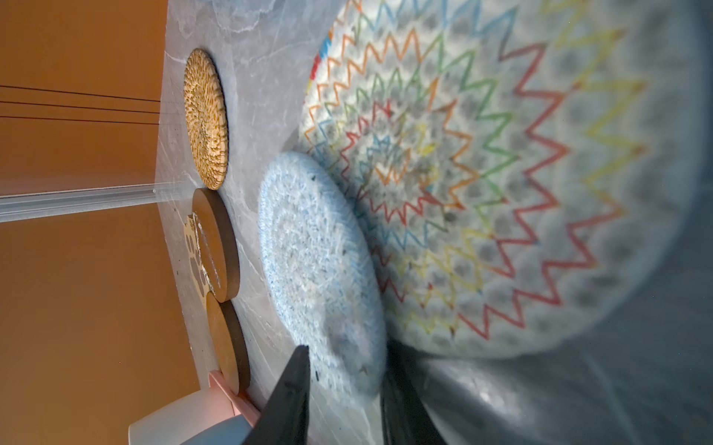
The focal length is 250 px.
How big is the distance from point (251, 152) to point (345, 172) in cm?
9.7

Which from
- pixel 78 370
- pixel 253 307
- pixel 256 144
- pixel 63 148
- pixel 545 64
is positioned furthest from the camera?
pixel 78 370

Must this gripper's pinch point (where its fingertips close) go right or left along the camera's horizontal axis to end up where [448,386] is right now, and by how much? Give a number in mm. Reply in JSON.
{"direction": "right", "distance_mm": 33}

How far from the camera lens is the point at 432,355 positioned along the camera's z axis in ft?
0.269

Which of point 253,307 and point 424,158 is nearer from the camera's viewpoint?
point 424,158

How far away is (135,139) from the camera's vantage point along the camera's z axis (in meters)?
0.509

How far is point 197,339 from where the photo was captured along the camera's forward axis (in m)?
0.528

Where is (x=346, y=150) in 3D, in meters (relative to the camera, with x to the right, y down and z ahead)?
(0.000, -0.021, 0.087)

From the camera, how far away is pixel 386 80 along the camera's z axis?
7.0 centimetres

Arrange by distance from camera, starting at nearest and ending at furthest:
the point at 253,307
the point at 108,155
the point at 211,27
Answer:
the point at 211,27 → the point at 253,307 → the point at 108,155

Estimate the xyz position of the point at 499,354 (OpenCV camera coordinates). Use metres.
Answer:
(0.039, 0.034, 0.064)

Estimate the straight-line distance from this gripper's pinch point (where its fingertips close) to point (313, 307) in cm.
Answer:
2.2

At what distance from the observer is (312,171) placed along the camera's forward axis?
8.8 centimetres

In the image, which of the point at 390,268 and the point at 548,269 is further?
the point at 390,268

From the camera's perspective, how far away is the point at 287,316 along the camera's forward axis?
12.7 centimetres

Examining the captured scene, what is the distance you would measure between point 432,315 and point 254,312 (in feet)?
0.590

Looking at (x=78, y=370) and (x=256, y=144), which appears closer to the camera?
(x=256, y=144)

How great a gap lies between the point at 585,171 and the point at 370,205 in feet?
0.170

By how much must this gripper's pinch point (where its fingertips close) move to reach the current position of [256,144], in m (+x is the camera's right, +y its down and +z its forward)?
(-0.055, -0.091, 0.059)

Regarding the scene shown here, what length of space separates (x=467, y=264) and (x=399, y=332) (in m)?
0.038

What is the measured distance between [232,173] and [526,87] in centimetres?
19.3

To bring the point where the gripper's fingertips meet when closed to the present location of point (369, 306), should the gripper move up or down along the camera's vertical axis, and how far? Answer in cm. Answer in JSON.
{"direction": "up", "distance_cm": 2.5}

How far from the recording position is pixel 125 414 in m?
0.607

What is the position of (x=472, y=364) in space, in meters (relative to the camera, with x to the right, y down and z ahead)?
(0.036, 0.040, 0.072)

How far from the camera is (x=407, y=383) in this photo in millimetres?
73

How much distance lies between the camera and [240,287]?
0.754ft

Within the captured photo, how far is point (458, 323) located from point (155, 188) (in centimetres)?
81.9
